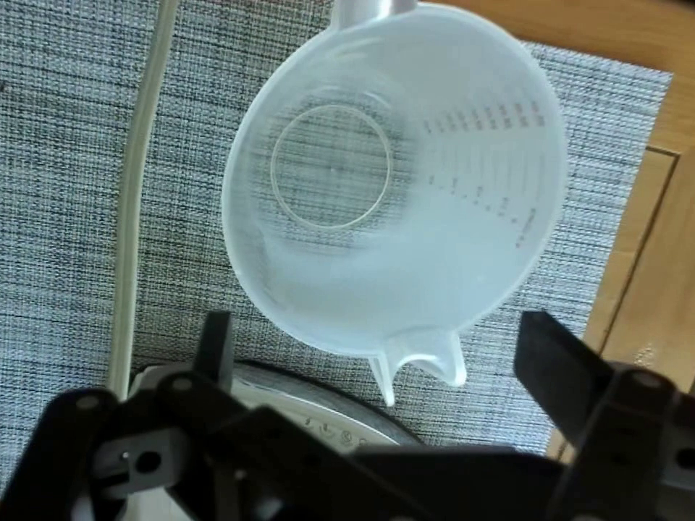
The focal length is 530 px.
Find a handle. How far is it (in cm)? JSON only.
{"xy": [426, 348], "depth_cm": 21.9}
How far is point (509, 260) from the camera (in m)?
0.23
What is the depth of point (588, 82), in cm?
30.9
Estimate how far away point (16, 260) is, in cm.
30.4
